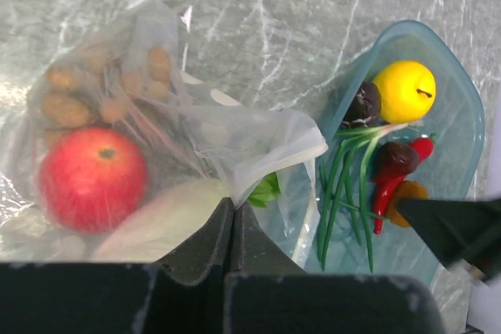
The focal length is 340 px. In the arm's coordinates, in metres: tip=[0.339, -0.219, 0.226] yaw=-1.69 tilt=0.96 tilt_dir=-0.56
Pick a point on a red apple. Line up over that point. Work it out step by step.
Red apple: pixel (92, 178)
Spot straight below the gripper: (151, 181)
Error right in the image ~ -0.046 m
Error up in the image ~ 0.005 m
Image right, in the arm's axes = (cos(yaw), sin(yaw)) = (cos(-1.69), sin(-1.69)) = (-0.119, -0.993)
Image up, in the arm's axes = (-sin(yaw), cos(yaw)) = (0.993, -0.119)
Move = error right * image right + error up * image up = -0.046 * (-0.119, -0.993) + 0.005 * (0.993, -0.119) = (0.010, 0.045) m
Target = tip + move = (0.339, -0.219) + (0.010, 0.045) = (0.349, -0.174) m
Distance to move = sqrt(0.010**2 + 0.045**2) = 0.046 m
Lined up before the move (within 0.02 m)? 0.046 >= 0.02, so no
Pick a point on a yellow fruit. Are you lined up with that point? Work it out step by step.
Yellow fruit: pixel (403, 90)
Spot straight below the gripper: (151, 181)
Error right in the image ~ 0.301 m
Error up in the image ~ 0.100 m
Image right, in the arm's axes = (cos(yaw), sin(yaw)) = (cos(-1.69), sin(-1.69)) = (-0.119, -0.993)
Image up, in the arm's axes = (-sin(yaw), cos(yaw)) = (0.993, -0.119)
Move = error right * image right + error up * image up = 0.301 * (-0.119, -0.993) + 0.100 * (0.993, -0.119) = (0.063, -0.311) m
Target = tip + move = (0.339, -0.219) + (0.063, -0.311) = (0.402, -0.530) m
Distance to move = sqrt(0.063**2 + (-0.311)**2) = 0.317 m
Lined up (within 0.02 m)? 0.317 >= 0.02, so no
